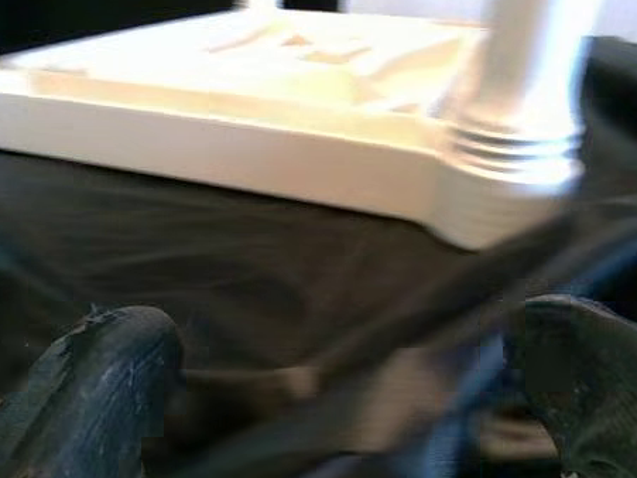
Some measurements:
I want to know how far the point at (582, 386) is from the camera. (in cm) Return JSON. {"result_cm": 8.1}
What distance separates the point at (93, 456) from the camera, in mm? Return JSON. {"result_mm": 66}
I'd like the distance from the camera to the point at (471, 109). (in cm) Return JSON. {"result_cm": 22.2}
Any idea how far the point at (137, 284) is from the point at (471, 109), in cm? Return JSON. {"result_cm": 14.0}
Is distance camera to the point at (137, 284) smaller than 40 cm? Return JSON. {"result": true}
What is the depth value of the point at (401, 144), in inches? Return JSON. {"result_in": 10.0}
